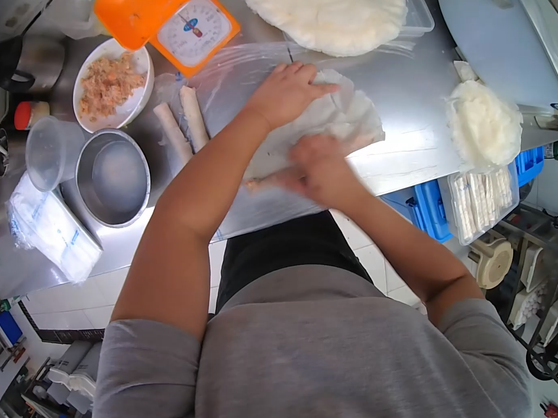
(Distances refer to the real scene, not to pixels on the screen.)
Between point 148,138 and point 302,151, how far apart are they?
0.895 feet

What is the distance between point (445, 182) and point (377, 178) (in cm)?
36.4

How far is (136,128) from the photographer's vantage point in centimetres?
37.0

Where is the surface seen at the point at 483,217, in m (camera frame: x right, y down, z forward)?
(0.669, 0.024, 0.609)

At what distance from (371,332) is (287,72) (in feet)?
1.190

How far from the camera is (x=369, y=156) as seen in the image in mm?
414

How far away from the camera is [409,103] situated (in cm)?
39.6

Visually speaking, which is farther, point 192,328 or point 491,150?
point 491,150

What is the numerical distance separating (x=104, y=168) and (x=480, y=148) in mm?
746

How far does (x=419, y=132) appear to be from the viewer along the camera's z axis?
0.412m

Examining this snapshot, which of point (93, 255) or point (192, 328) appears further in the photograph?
point (93, 255)

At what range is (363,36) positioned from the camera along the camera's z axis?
1.018 feet

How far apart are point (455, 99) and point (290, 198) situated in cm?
41.0

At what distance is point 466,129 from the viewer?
385mm

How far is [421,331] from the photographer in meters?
0.175

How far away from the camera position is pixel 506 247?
0.948 meters

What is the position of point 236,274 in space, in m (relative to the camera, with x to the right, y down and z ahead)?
(-0.074, 0.113, 0.417)

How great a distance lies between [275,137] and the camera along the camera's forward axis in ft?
1.355

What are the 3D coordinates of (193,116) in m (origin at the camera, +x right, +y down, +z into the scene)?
(-0.140, -0.151, 0.366)

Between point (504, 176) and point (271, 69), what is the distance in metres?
0.848
